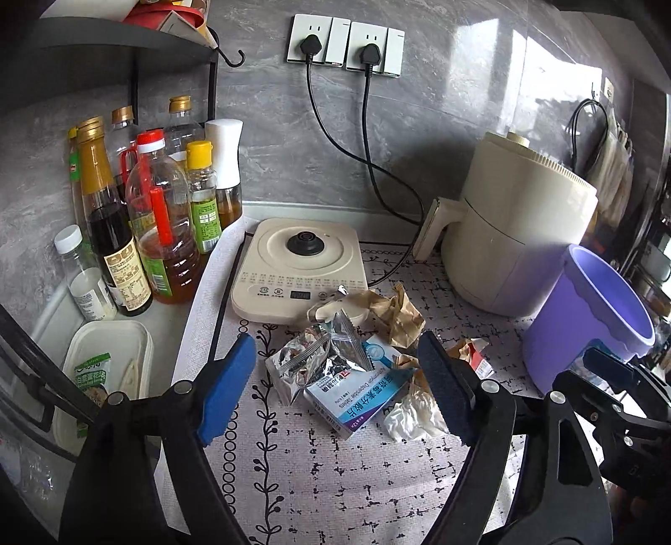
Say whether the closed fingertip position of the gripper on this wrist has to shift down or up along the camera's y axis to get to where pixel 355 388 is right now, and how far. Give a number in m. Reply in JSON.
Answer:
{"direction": "down", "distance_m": 0.079}

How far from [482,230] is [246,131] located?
399 millimetres

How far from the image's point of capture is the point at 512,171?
255 millimetres

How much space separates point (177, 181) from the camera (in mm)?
237

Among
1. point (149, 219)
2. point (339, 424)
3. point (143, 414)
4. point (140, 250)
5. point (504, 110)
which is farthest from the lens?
point (504, 110)

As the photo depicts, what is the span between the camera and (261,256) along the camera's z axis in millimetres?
361

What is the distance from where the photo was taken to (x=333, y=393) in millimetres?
220

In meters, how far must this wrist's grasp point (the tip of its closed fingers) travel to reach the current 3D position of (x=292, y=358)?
0.133

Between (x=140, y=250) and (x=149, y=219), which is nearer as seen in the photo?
(x=149, y=219)

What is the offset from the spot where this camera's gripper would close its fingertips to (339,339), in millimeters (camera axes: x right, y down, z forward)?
(4, 34, 114)

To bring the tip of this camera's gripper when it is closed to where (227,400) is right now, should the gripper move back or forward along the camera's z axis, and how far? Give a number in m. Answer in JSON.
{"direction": "back", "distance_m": 0.054}

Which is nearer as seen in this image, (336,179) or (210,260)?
(210,260)

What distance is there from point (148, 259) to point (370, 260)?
0.340m

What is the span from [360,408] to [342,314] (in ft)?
0.346

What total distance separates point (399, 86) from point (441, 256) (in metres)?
0.317

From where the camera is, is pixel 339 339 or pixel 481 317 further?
pixel 481 317

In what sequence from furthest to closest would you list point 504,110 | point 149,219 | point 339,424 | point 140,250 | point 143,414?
point 504,110, point 140,250, point 149,219, point 339,424, point 143,414

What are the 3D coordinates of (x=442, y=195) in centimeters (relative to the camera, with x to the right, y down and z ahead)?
(21.5, -14.8, 47.0)

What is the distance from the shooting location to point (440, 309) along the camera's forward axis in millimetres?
362

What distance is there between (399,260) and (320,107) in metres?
0.296

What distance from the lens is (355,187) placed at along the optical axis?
1.478 feet

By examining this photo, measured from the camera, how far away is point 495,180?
287mm

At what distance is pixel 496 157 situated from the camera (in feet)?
0.918

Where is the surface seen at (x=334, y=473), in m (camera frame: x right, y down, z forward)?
(-0.001, 0.181, 0.175)

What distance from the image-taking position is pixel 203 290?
28.7 cm

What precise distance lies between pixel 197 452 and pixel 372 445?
0.688ft

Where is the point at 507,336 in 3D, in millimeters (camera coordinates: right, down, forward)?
(271, 106, 329)
